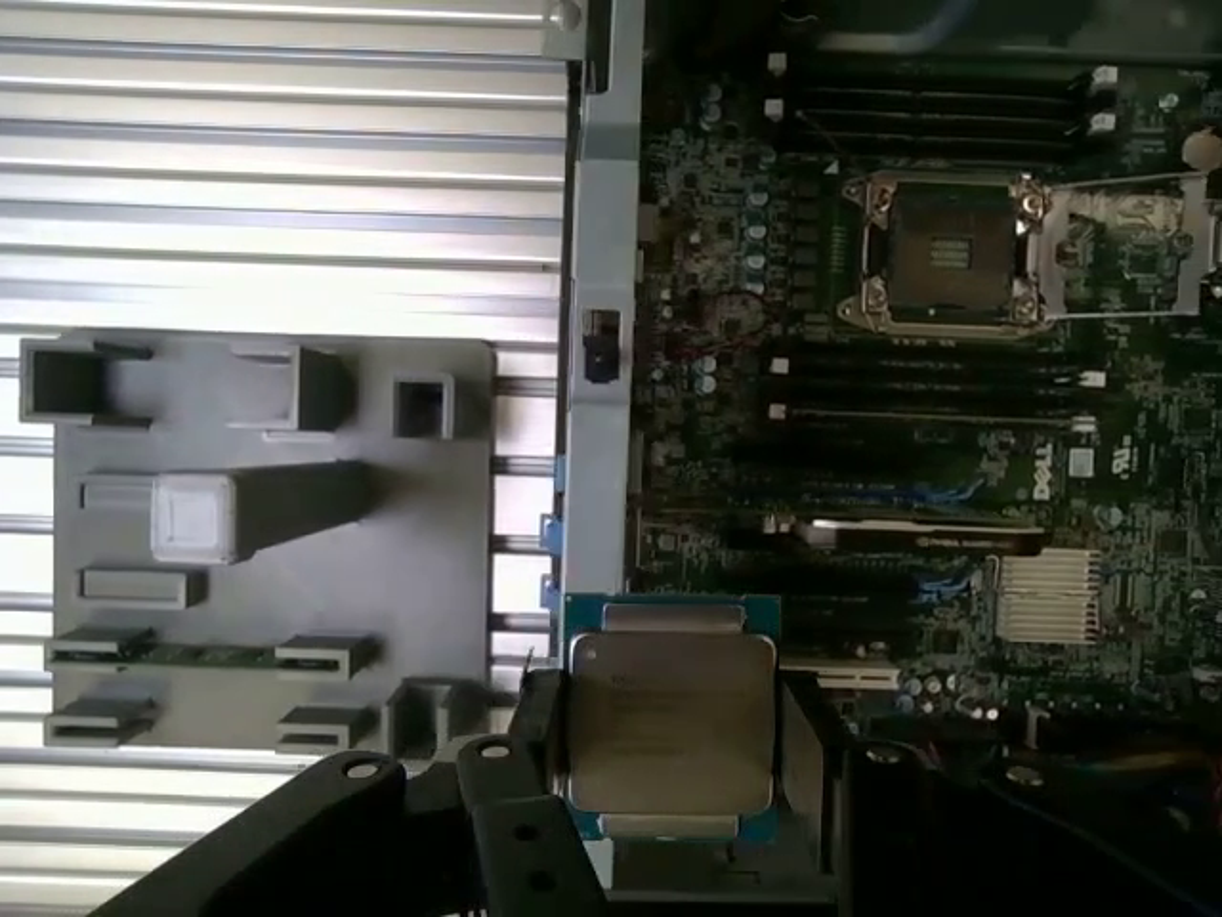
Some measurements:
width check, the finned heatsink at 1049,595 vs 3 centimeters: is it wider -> yes
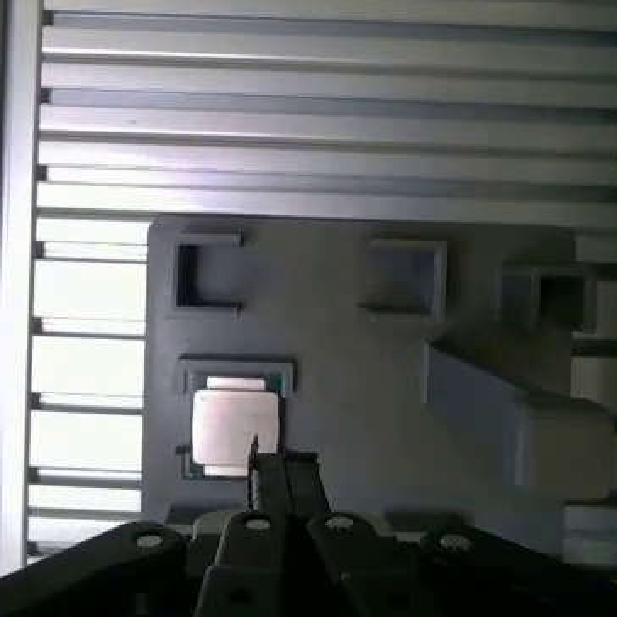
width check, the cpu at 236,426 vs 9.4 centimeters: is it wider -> no
